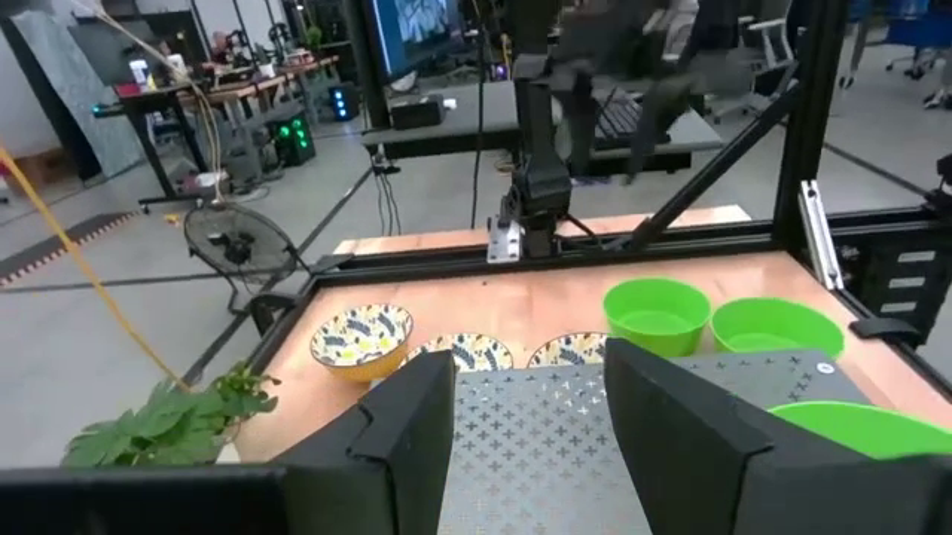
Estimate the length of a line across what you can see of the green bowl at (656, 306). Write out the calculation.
Physical size ~ 12.1 cm
Edges: (607, 293), (701, 331)
Size in the image = sqrt((701 - 607)**2 + (331 - 293)**2) = 101 px
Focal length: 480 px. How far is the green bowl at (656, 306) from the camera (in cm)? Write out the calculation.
Distance from the camera = focal length * physical size / size in the image = 480 * 12.1 / 101 = 57.5 cm
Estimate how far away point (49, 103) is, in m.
4.336
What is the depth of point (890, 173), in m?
2.772
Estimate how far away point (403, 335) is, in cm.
59.6
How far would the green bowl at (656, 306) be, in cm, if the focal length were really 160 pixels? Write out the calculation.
Distance from the camera = focal length * physical size / size in the image = 160 * 12.1 / 101 = 19.2 cm
